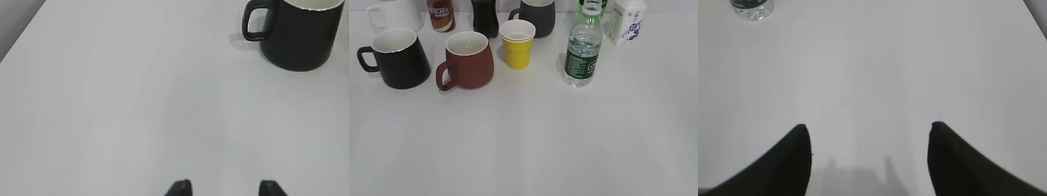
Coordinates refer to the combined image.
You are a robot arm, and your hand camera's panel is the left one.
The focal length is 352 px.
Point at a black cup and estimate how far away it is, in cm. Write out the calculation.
Location: (303, 19)
Edge pixels: (245, 5), (336, 31)
Apparent span = √((336 − 245)² + (31 − 5)²) = 95 px
Real span ≈ 10.6 cm
Distance from the camera = focal length × real span / apparent span = 352 × 10.6 / 95 = 39.3 cm
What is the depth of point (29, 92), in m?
0.390
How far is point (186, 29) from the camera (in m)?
0.483
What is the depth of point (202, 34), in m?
0.477
